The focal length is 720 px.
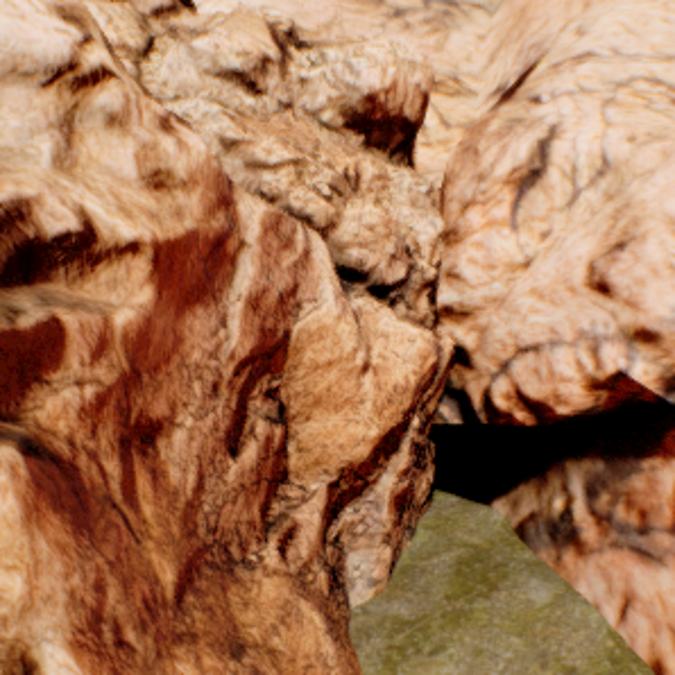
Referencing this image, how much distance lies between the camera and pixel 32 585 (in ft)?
15.7

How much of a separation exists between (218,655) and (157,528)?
1.66m

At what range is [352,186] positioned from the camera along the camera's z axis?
1485 centimetres

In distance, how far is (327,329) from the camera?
37.7 ft

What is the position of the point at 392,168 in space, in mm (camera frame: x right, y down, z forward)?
(1175, -3453, 16108)

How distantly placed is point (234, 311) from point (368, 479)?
5.42 metres

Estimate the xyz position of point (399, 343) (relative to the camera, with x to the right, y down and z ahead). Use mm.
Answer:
(1117, 180, 13137)

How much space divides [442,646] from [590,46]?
536 inches

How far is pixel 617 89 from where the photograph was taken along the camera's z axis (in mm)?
15437

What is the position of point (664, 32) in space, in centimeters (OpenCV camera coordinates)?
(722, -655, 1723)

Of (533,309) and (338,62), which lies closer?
(533,309)

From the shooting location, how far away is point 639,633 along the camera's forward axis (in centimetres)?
1211

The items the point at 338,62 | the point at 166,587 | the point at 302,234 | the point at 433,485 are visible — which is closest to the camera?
the point at 166,587

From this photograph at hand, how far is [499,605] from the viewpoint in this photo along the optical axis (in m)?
13.7

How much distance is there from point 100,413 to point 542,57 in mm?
16075

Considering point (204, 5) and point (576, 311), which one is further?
point (204, 5)

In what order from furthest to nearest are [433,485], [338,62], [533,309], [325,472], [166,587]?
1. [433,485]
2. [338,62]
3. [533,309]
4. [325,472]
5. [166,587]

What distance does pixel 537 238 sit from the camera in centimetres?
1456

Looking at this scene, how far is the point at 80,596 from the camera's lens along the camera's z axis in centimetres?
537

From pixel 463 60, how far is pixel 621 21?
677 centimetres

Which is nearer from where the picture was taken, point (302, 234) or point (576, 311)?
point (302, 234)

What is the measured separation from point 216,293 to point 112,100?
8.50 feet

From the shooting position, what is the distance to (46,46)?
7.30 m
